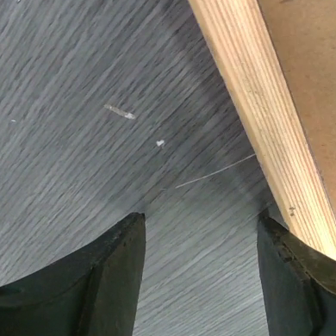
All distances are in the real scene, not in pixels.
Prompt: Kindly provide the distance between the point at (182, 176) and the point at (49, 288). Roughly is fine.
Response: Around 7 cm, point to point.

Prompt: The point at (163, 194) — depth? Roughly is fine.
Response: Roughly 15 cm.

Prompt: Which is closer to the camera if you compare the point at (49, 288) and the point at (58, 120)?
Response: The point at (49, 288) is closest.

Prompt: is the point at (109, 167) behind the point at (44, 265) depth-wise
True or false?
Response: False.

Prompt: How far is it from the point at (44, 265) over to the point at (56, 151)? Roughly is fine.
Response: Just about 6 cm.

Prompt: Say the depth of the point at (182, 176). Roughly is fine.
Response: I'd estimate 14 cm.

